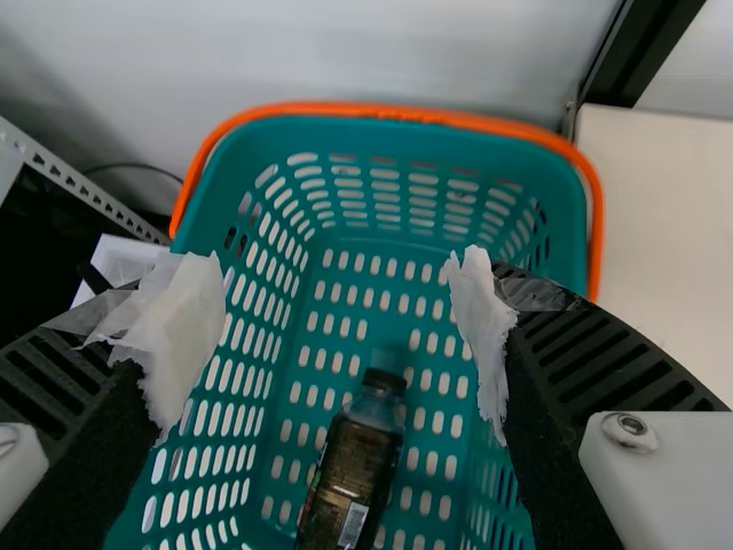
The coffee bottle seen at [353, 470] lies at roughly 36.3cm from the camera.
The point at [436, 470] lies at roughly 42.2cm from the camera.
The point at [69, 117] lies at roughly 72.7cm from the camera.
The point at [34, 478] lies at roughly 6.6cm from the camera.
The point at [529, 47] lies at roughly 38.3cm from the camera.
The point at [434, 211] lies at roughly 42.8cm from the camera.
